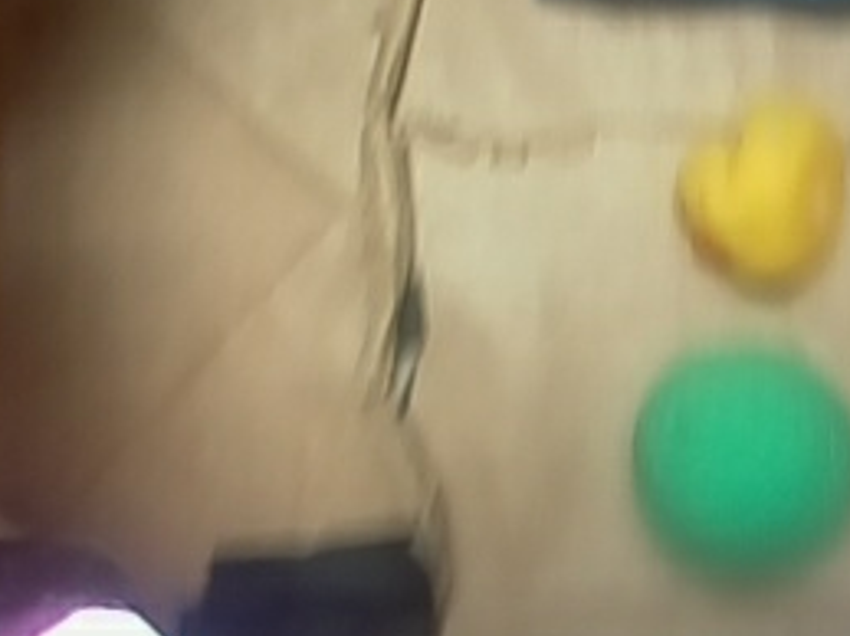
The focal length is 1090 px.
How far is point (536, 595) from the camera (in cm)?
21.2
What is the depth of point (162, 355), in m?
0.222
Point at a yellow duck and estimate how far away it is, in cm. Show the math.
Location: (759, 191)
Edge pixels: (700, 247), (843, 148)
Apparent span = √((843 − 700)² + (247 − 148)²) = 174 px
True span ≈ 3.3 cm
Depth = focal length × true span / apparent span = 1090 × 3.3 / 174 = 20.7 cm
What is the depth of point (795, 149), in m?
0.202
